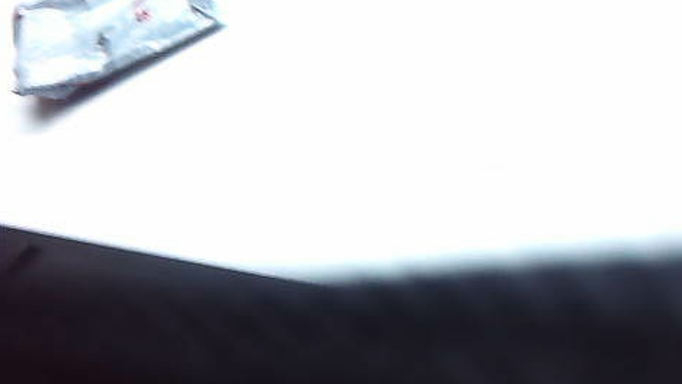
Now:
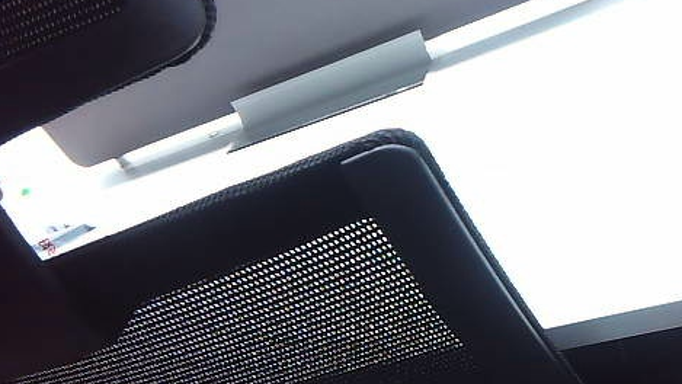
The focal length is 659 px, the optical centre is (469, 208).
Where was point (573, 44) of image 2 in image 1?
out of view
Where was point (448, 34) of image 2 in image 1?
out of view
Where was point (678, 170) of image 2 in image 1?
out of view
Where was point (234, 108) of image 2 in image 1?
out of view
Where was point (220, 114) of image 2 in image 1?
out of view
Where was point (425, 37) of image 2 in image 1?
out of view
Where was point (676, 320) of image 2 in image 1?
out of view
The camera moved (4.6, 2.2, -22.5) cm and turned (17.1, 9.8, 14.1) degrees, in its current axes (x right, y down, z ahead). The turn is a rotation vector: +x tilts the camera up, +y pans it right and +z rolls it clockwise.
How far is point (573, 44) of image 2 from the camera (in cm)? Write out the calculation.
Same point in image 1: out of view, so can't triangulate
Estimated depth ≈ 89.7 cm
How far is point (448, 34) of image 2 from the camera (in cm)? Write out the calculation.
Same point in image 1: out of view, so can't triangulate
Estimated depth ≈ 111.0 cm
